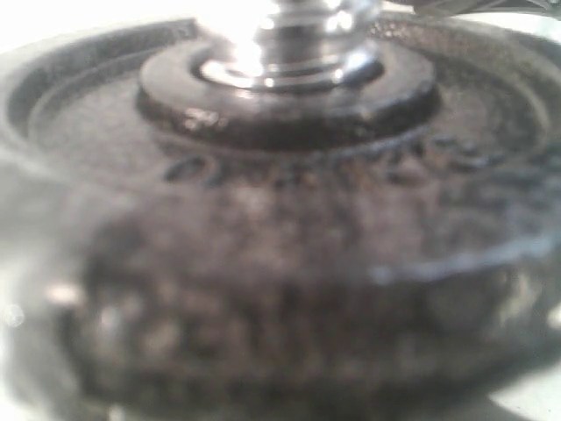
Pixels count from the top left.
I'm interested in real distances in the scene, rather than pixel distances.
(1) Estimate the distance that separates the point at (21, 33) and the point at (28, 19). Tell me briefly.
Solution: It comes to 0.01 m.
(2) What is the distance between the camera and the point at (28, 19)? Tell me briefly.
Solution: It's about 0.27 m away.
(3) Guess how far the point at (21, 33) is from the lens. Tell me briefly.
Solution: Its depth is about 0.27 m.
